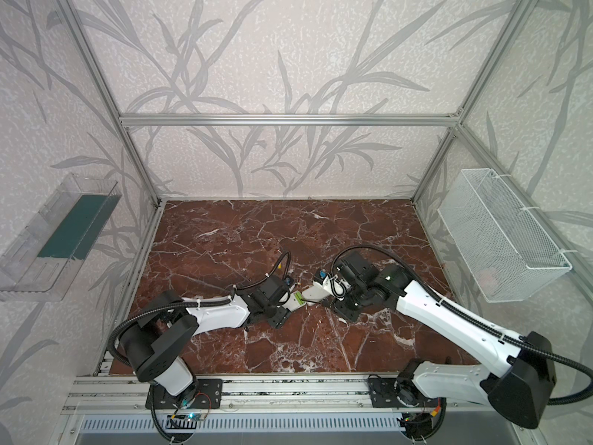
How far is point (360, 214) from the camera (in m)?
1.199
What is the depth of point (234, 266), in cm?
103.0
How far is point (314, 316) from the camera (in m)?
0.906
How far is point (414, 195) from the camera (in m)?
1.265
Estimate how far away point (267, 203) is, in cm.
123.7
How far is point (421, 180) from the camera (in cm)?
120.2
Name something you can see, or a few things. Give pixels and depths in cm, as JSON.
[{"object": "white wire mesh basket", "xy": [506, 252], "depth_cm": 65.1}]
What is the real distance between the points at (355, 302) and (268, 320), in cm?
28.7
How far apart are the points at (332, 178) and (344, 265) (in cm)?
66.3
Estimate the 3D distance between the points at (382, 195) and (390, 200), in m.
0.047
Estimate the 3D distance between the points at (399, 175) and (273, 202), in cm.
57.1
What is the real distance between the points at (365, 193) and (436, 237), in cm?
35.1
